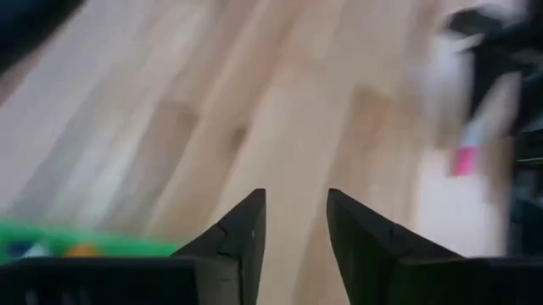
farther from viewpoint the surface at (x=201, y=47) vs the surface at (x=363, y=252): The surface at (x=201, y=47)
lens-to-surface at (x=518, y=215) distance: 319 millimeters
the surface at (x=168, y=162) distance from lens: 221 millimeters
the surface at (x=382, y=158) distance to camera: 281 millimeters
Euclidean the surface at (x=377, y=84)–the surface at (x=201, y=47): 188 millimeters
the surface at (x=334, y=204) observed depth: 94 millimeters
